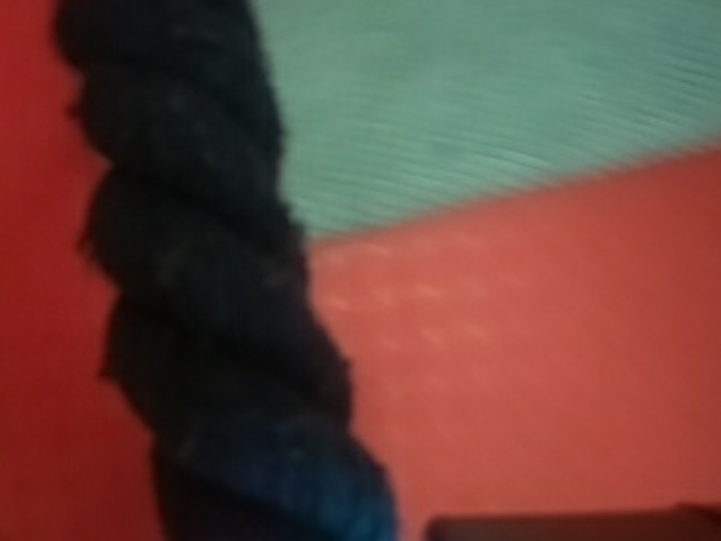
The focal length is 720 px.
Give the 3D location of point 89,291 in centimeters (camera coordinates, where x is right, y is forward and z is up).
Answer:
(-4.6, 11.8, -0.3)

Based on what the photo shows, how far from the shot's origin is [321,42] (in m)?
0.123

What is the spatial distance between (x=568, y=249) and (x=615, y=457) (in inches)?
1.66

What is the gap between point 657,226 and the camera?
0.140 m

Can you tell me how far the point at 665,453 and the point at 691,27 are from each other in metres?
0.081

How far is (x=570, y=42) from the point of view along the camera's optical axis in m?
0.129

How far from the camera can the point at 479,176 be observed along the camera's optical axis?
12.9cm

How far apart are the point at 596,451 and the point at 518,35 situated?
0.259 ft

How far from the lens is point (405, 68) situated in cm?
12.5

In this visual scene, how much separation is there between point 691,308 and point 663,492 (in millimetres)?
37

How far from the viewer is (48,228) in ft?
0.383

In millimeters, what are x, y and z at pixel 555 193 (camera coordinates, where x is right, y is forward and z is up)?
(36, 135, 14)

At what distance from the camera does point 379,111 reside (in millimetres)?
124

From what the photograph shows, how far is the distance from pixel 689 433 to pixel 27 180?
133 mm

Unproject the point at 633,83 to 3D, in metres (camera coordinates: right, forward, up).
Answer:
(0.049, 0.133, 0.034)

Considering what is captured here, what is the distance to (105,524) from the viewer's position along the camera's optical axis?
120 mm

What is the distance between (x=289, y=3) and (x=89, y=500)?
3.64 inches

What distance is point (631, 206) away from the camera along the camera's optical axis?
13.9 cm
